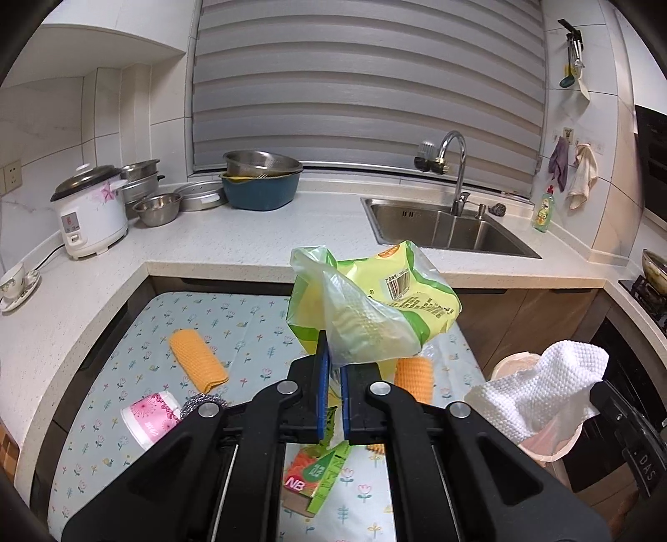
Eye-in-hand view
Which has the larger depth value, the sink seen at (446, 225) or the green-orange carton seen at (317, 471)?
The sink.

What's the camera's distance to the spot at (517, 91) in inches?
Approximately 29.7in.

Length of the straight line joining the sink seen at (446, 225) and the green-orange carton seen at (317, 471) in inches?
Approximately 38.0in.

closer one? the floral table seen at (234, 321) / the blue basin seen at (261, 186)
The floral table.

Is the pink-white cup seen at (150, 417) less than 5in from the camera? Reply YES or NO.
NO.

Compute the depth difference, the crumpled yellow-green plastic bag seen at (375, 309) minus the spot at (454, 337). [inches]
Approximately -13.4in.

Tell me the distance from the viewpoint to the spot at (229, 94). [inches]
Approximately 31.5in.

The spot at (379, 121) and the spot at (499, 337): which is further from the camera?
The spot at (379, 121).

